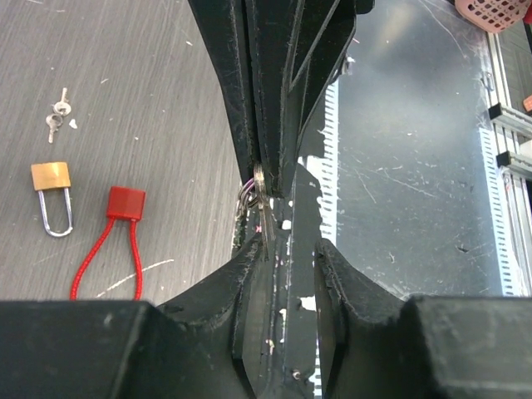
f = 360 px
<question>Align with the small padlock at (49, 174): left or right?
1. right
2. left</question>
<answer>2</answer>
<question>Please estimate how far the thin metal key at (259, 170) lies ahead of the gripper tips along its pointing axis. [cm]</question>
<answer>0.5 cm</answer>
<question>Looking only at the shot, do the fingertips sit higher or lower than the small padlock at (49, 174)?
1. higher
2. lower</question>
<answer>2</answer>
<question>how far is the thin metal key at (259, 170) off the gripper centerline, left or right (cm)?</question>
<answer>left: 1.0 cm</answer>
